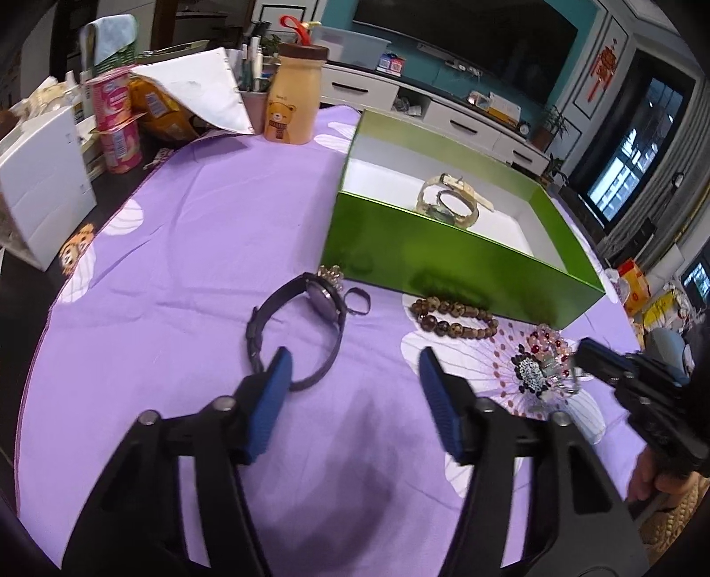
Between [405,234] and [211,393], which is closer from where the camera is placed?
[211,393]

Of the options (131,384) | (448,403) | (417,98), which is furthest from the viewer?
(417,98)

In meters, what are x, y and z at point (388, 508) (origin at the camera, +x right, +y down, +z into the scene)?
(0.019, 0.129, 0.114)

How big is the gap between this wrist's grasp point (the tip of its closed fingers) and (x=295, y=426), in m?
0.056

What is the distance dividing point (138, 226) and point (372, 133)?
0.278 metres

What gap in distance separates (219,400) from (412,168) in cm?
34.1

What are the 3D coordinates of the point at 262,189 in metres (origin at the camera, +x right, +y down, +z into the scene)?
(-0.092, -0.092, 0.250)

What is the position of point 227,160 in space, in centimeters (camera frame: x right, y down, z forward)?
(-14.7, -14.0, 26.7)

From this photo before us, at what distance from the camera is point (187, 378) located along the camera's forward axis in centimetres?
13.1

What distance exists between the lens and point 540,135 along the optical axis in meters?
1.722

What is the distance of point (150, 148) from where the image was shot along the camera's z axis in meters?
0.254

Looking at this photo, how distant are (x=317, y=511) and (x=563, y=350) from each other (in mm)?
272

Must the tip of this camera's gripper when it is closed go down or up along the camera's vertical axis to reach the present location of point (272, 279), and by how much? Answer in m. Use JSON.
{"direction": "up", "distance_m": 0.036}

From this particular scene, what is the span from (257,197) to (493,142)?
2067 millimetres

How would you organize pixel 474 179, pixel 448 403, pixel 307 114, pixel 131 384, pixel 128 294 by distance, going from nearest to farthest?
pixel 448 403 → pixel 131 384 → pixel 128 294 → pixel 307 114 → pixel 474 179

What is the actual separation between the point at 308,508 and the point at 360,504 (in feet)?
0.095

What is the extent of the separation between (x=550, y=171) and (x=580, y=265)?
2.568 meters

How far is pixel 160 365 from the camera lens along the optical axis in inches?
5.05

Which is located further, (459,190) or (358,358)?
(459,190)

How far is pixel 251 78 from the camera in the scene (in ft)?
0.941

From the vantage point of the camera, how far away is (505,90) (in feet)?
5.055

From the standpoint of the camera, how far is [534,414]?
0.172m

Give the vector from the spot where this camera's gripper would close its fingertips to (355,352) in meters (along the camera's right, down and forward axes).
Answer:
(0.000, 0.011, 0.042)

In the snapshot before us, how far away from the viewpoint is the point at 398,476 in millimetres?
128

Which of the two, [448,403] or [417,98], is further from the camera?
[417,98]

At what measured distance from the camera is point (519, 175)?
311mm

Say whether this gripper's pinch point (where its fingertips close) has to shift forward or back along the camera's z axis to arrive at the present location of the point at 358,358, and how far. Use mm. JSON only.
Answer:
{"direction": "forward", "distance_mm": 40}
